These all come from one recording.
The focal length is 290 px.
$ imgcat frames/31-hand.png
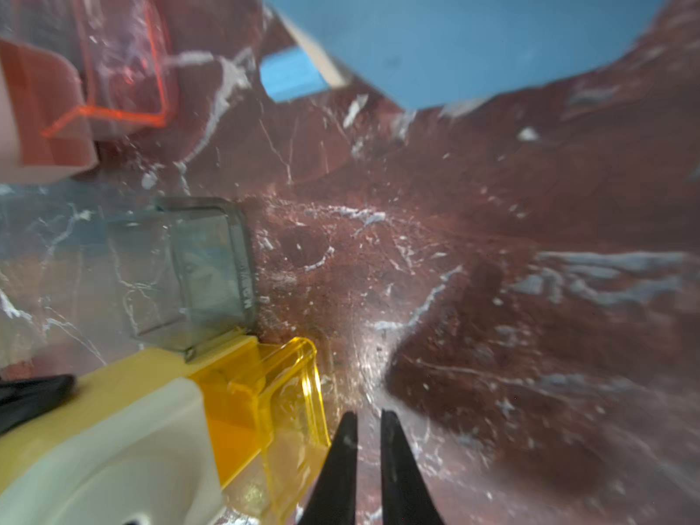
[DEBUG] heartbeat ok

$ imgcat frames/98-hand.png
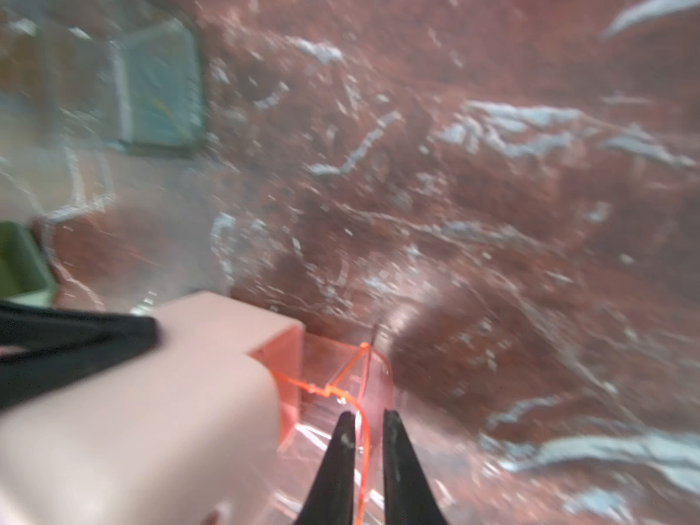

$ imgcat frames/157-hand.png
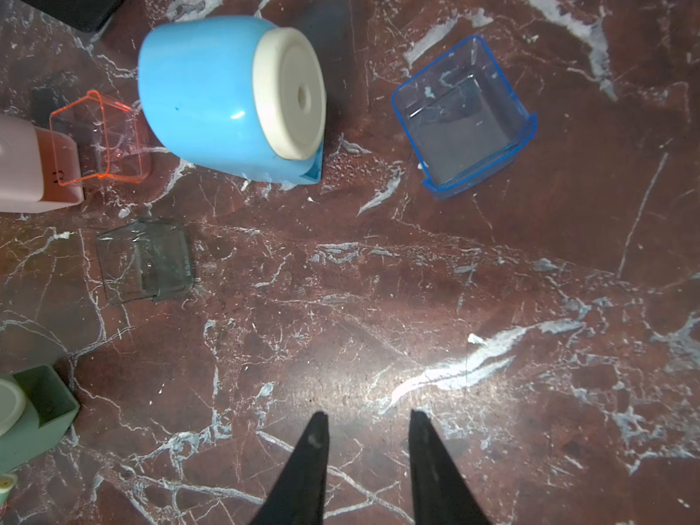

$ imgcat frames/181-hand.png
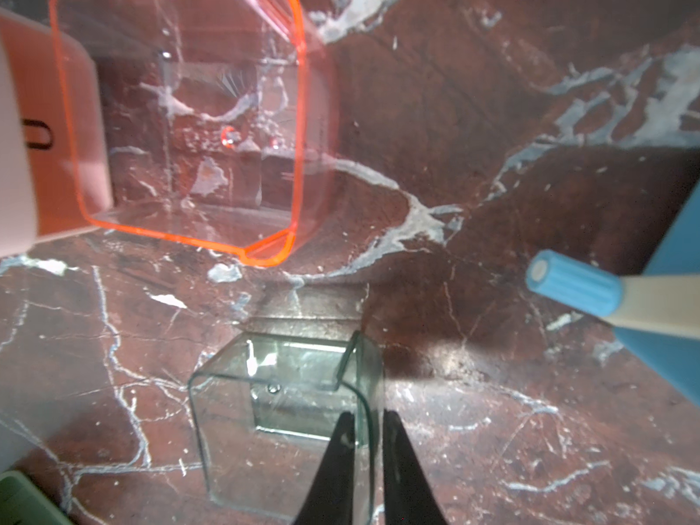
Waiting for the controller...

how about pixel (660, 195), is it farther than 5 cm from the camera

Yes.

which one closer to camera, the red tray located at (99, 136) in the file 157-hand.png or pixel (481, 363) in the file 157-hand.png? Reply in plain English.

pixel (481, 363) in the file 157-hand.png

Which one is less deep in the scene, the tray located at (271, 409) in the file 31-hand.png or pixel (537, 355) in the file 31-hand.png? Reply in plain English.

Pixel (537, 355) in the file 31-hand.png is closest.

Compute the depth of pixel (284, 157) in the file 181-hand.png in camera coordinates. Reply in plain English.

It's about 9.7 cm away.

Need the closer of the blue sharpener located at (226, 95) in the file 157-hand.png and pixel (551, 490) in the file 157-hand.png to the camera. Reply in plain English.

Should be the blue sharpener located at (226, 95) in the file 157-hand.png.

